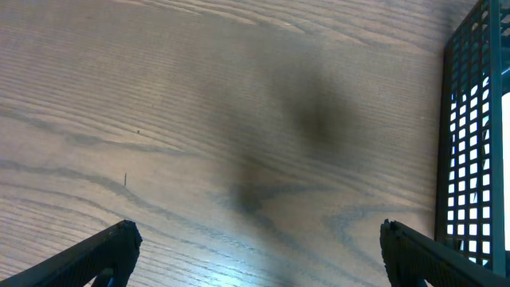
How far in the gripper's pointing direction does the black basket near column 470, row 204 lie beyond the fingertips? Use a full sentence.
Ignoring sideways offset, the black basket near column 470, row 204 is ahead of the fingertips along the tool axis by 3.5 in.
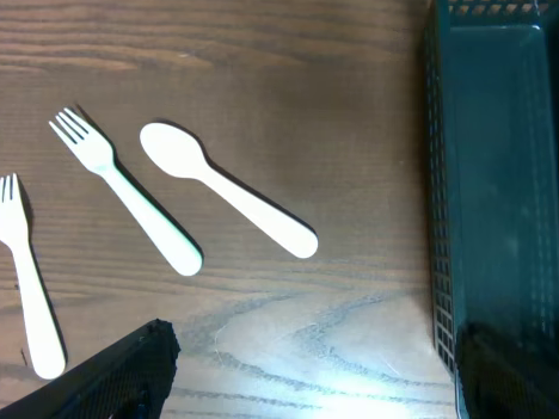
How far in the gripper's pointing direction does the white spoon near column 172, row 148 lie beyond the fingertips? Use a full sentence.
Ignoring sideways offset, the white spoon near column 172, row 148 is ahead of the fingertips along the tool axis by 8.7 in.
